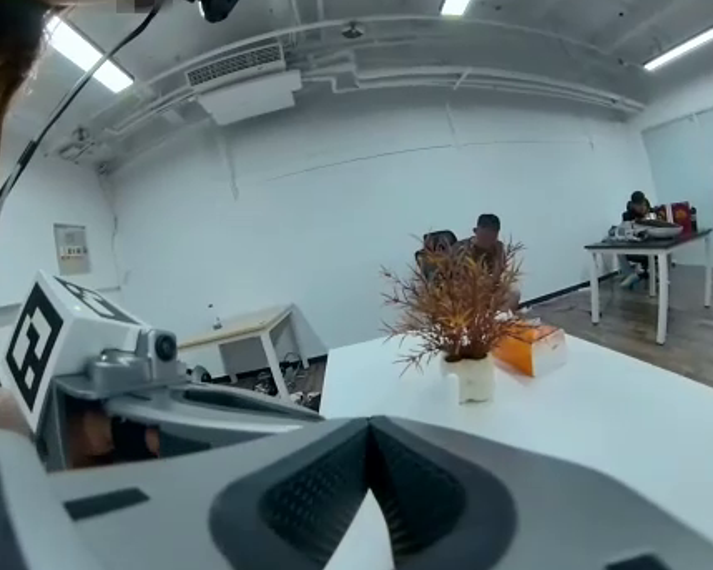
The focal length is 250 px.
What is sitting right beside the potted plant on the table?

An orange and white box is next to the potted plant.

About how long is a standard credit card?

A standard credit card is about 8.6 centimetres long.

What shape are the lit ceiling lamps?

Long and rectangular

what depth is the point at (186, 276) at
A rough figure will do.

~2.6m

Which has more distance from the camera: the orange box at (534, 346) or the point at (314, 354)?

The point at (314, 354)

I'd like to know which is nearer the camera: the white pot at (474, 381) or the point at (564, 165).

The white pot at (474, 381)

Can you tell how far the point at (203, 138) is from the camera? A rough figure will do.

~2.5m

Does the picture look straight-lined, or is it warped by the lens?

Warped, like a fisheye view

